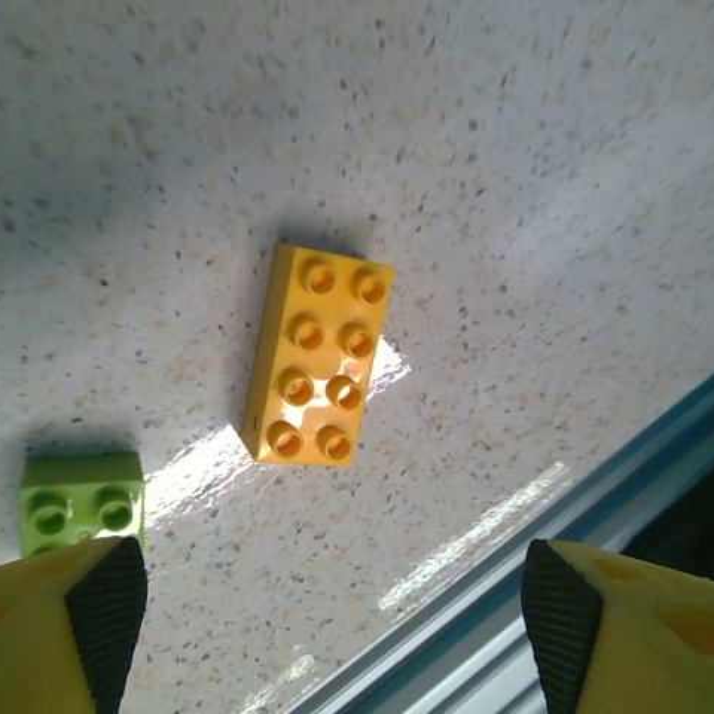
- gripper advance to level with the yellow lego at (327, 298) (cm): 8.8
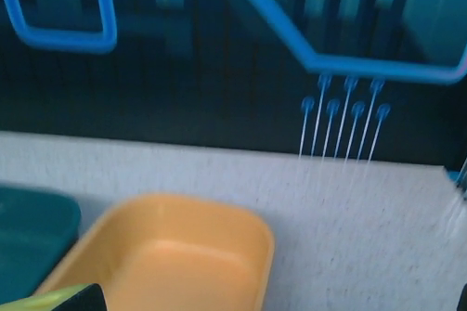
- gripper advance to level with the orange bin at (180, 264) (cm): 22.3
